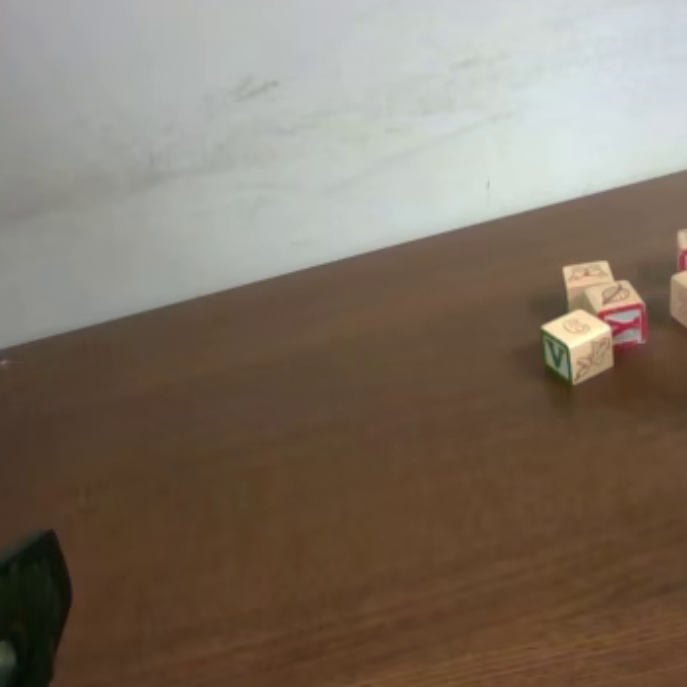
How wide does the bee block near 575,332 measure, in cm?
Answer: Roughly 4.2 cm.
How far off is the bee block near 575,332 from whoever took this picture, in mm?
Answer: Estimated at 380 mm.
